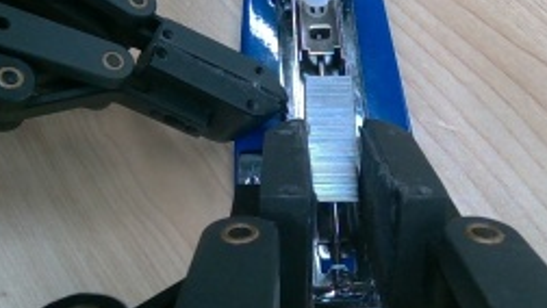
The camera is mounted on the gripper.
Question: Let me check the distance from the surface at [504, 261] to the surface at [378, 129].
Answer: About 4 cm

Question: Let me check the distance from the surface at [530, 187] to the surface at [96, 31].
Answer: About 14 cm

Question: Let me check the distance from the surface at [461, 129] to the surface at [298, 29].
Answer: About 7 cm

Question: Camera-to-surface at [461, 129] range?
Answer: About 16 cm

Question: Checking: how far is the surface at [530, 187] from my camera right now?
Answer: About 15 cm

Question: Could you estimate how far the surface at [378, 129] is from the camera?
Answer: About 9 cm

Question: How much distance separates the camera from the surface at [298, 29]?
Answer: About 14 cm

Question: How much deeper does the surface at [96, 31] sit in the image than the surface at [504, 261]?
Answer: About 6 cm

